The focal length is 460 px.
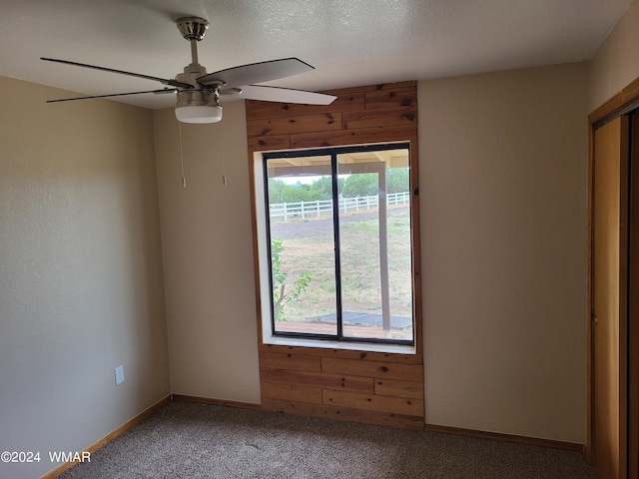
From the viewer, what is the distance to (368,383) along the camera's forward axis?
129 inches

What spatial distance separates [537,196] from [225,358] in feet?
8.42

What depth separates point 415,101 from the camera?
3033 mm

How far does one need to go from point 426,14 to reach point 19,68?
209 cm

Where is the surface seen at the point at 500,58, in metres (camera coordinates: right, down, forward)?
(1.02, -1.02, 2.57)

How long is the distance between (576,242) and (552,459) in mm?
1320

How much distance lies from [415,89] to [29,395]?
118 inches

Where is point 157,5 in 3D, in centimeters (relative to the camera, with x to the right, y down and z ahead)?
(-60, -87, 170)

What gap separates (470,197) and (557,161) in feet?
1.77

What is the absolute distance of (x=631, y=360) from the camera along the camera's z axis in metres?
2.14

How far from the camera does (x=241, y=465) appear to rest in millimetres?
2850

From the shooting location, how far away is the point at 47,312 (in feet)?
9.07

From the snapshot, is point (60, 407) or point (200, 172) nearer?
point (60, 407)

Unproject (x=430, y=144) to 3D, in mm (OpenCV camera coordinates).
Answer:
(736, -630, 3031)

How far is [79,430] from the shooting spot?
9.73ft

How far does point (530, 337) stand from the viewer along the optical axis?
290 cm

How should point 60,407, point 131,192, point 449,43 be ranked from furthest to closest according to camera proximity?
point 131,192
point 60,407
point 449,43

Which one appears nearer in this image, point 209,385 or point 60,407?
point 60,407

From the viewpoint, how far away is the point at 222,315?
3639 mm

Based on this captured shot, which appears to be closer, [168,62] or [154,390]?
[168,62]

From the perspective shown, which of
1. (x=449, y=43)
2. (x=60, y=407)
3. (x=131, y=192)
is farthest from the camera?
(x=131, y=192)

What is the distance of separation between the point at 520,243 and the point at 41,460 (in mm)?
3164

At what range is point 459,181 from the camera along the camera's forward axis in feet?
9.79
